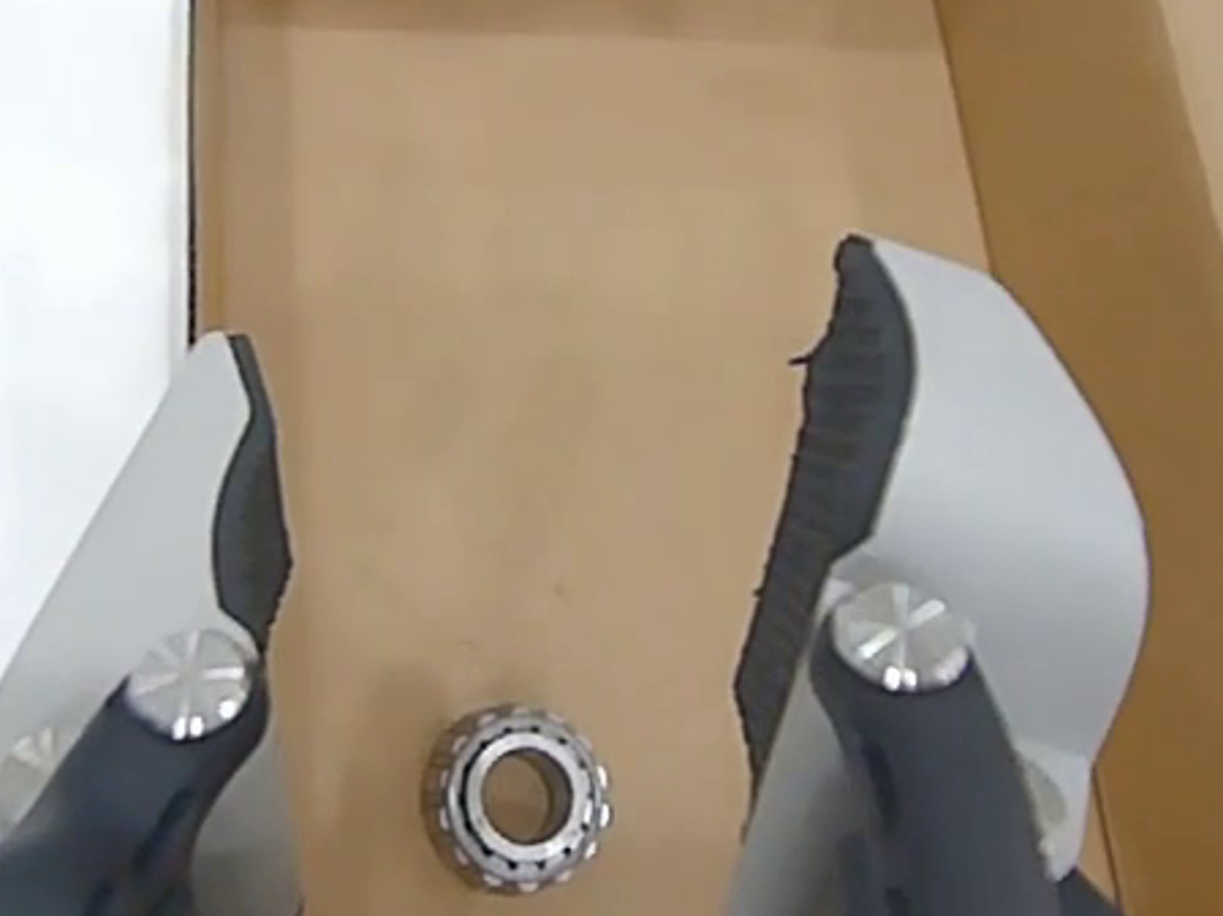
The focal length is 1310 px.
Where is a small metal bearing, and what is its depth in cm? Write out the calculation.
Pixel: (517, 795)
Edge pixels: (506, 708), (529, 892)
Span in the image = √((529 − 506)² + (892 − 708)²) = 185 px
Real span ≈ 3.6 cm
Distance from the camera = focal length × real span / span in the image = 1310 × 3.6 / 185 = 25.5 cm
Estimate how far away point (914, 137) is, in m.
0.344
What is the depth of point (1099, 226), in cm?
30.2
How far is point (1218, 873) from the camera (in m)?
0.259
